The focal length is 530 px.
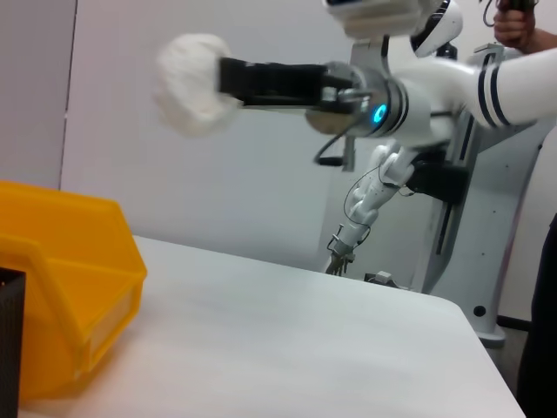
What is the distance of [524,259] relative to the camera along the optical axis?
113.82 inches

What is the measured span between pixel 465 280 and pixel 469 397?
5.563 feet

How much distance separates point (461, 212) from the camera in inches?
77.35

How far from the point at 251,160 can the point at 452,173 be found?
1.297m

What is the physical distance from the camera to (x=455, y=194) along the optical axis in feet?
6.272

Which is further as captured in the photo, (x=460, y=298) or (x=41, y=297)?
(x=460, y=298)

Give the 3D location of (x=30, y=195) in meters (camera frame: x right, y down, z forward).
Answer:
(-0.210, -0.013, 0.463)

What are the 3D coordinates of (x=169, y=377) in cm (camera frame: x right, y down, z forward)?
(-8.4, 13.5, 43.3)

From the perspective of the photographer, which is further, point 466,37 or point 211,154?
point 466,37

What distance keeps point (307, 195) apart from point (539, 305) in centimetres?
84.5

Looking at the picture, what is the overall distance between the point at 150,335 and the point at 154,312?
5.2 cm

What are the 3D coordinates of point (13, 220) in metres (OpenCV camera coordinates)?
(-0.225, 0.008, 0.466)

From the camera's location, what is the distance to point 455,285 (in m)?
2.087

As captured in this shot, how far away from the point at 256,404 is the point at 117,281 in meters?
0.160

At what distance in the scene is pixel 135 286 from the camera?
45.7 cm

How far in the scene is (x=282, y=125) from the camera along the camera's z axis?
2.542ft

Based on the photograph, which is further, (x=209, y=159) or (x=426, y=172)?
(x=426, y=172)

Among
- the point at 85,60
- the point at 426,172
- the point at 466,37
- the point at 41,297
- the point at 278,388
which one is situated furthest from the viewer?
the point at 466,37

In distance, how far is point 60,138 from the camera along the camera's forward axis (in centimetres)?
78.5

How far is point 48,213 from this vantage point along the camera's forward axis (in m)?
0.463

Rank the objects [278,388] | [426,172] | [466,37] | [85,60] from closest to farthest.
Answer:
[278,388] → [85,60] → [426,172] → [466,37]

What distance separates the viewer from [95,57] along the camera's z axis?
768mm

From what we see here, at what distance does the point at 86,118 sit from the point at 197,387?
50.3 centimetres
